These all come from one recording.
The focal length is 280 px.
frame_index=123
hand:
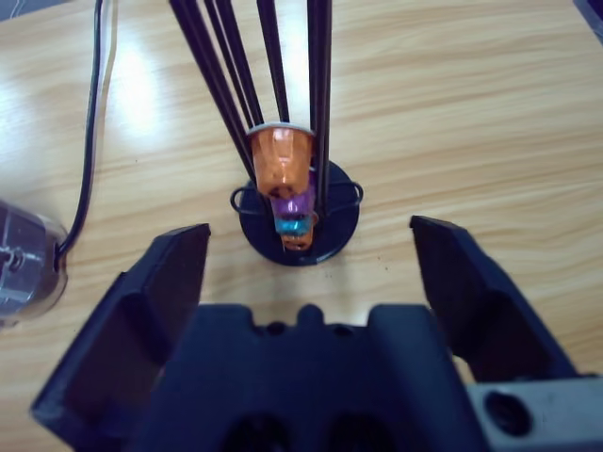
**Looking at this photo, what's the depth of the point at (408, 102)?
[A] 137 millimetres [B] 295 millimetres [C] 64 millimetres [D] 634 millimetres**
B

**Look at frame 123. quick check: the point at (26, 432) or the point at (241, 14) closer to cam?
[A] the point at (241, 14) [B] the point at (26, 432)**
B

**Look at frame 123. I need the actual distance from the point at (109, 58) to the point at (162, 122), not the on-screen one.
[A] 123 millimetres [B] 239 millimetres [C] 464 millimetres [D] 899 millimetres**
A

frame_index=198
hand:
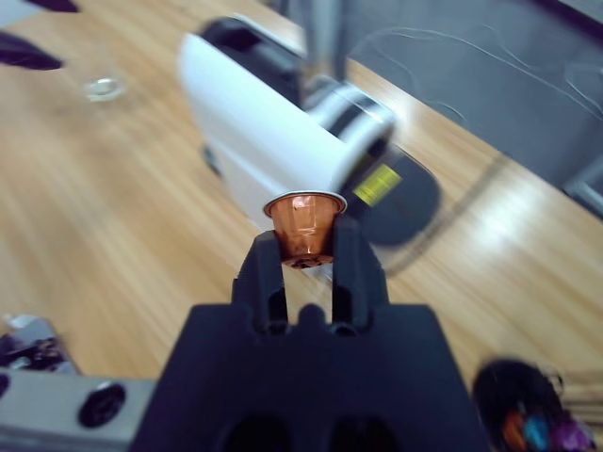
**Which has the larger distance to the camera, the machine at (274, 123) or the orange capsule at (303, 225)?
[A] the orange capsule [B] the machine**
B

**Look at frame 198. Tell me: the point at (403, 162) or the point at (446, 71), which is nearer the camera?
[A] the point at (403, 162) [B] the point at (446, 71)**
A

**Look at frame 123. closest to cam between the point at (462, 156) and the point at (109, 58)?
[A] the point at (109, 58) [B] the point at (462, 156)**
B

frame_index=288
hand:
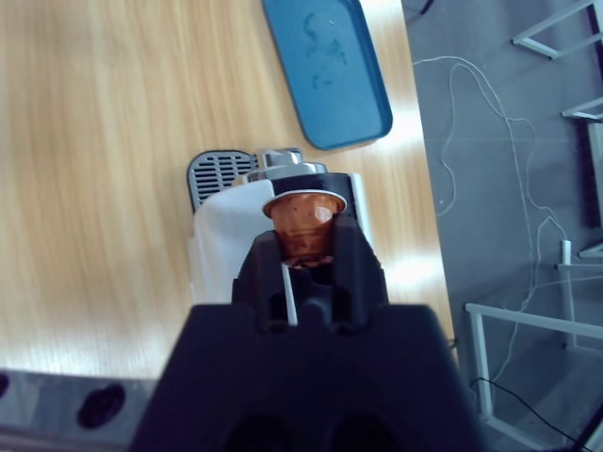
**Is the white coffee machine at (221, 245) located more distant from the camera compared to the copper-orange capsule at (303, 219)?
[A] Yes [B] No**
A

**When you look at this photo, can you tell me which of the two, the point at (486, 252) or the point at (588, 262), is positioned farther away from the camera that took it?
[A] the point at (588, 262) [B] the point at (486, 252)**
A

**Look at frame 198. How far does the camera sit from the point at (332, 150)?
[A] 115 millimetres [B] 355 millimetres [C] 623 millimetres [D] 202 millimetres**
D

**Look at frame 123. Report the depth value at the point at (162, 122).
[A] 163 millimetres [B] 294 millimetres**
B

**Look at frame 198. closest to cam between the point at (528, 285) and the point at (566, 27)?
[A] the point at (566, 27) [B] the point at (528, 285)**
B

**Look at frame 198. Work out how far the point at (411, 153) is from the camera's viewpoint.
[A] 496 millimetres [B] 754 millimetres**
A

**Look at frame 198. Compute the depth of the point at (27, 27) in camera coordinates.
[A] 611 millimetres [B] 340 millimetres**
A

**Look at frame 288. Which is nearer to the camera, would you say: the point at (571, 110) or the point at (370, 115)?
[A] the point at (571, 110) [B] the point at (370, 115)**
B

